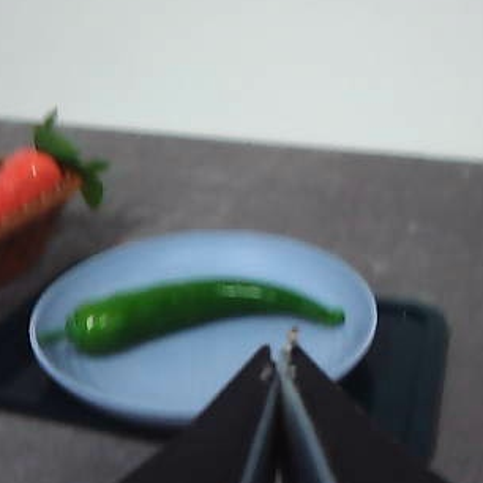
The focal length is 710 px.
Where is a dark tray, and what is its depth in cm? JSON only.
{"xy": [395, 382], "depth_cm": 40.0}
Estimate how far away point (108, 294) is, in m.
0.458
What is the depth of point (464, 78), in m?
0.724
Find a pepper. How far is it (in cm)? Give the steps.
Location: (106, 324)
Edges: (65, 326), (307, 297)
Apparent size = √((307 − 65)² + (326 − 297)²) = 244 px
Actual size ≈ 14.3 cm
Depth = focal length × actual size ÷ apparent size = 710 × 14.3 ÷ 244 = 41.6 cm
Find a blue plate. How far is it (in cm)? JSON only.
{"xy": [163, 379], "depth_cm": 39.4}
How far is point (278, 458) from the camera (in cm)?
12.3
